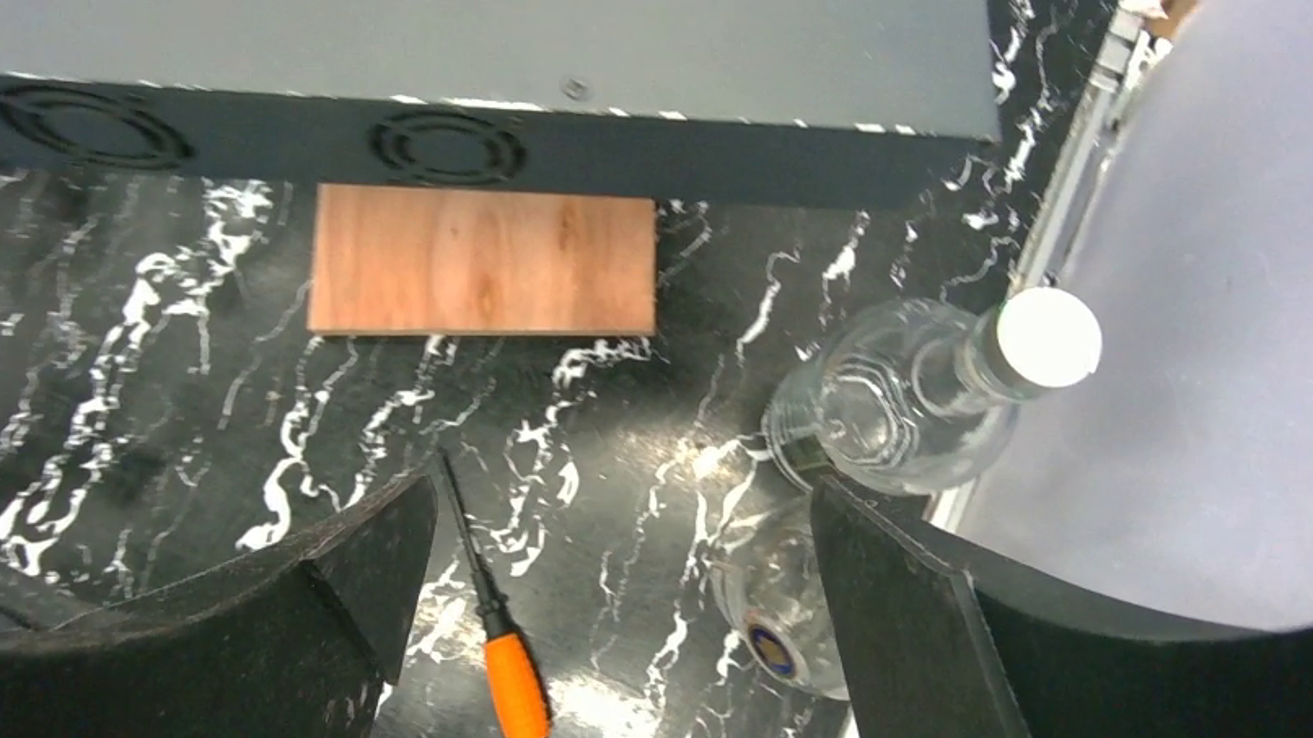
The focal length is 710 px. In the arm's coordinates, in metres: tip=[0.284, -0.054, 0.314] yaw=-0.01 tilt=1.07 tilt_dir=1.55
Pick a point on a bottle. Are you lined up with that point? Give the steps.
Bottle: pixel (891, 414)
Where the gripper would land if it went straight down: (614, 520)
Error right in the image ≈ 0.121 m
Error up in the image ≈ 0.041 m
Image right, in the arm's axes = (cos(yaw), sin(yaw)) = (cos(-0.01), sin(-0.01)) = (1.000, -0.010)
Image up, in the arm's axes = (-sin(yaw), cos(yaw)) = (0.010, 1.000)
Move = error right × image right + error up × image up = 0.121 × (1.000, -0.010) + 0.041 × (0.010, 1.000) = (0.121, 0.040) m
Target = tip + move = (0.284, -0.054) + (0.121, 0.040) = (0.405, -0.014) m
Length of the move = √(0.121² + 0.040²) = 0.127 m
Lined up (within 0.02 m)? 0.127 ≥ 0.02, so no
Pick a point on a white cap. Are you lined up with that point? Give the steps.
White cap: pixel (1045, 321)
Where the gripper would land if it went straight down: (614, 520)
Error right in the image ≈ 0.135 m
Error up in the image ≈ 0.056 m
Image right, in the arm's axes = (cos(yaw), sin(yaw)) = (cos(-0.01), sin(-0.01)) = (1.000, -0.010)
Image up, in the arm's axes = (-sin(yaw), cos(yaw)) = (0.010, 1.000)
Move = error right × image right + error up × image up = 0.135 × (1.000, -0.010) + 0.056 × (0.010, 1.000) = (0.136, 0.055) m
Target = tip + move = (0.284, -0.054) + (0.136, 0.055) = (0.420, 0.001) m
Length of the move = √(0.136² + 0.055²) = 0.147 m
Lined up (within 0.02 m)? 0.147 ≥ 0.02, so no
